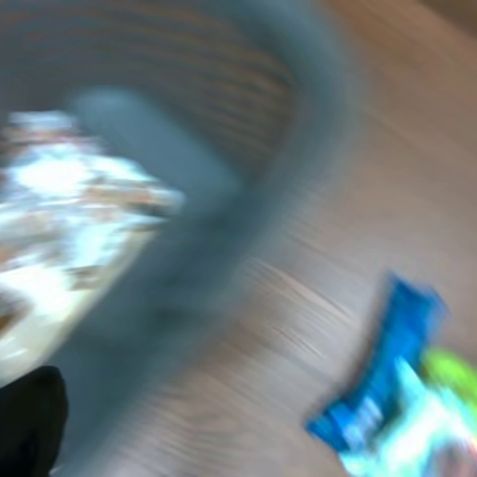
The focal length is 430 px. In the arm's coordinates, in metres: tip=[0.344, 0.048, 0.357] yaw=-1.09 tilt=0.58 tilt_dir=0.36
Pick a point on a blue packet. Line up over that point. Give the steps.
Blue packet: at (354, 416)
Going straight down, the gripper lands at: (255, 311)
Error right in the image ~ 0.104 m
Error up in the image ~ -0.105 m
Image right, in the arm's axes = (cos(yaw), sin(yaw)) = (cos(-1.09), sin(-1.09)) = (0.462, -0.887)
Image up, in the arm's axes = (-sin(yaw), cos(yaw)) = (0.887, 0.462)
Move = error right * image right + error up * image up = 0.104 * (0.462, -0.887) + (-0.105) * (0.887, 0.462) = (-0.045, -0.141) m
Target = tip + move = (0.344, 0.048) + (-0.045, -0.141) = (0.299, -0.093) m
Distance to move = sqrt((-0.045)**2 + (-0.141)**2) = 0.148 m
Already lined up (within 0.02 m)? 0.148 >= 0.02, so no
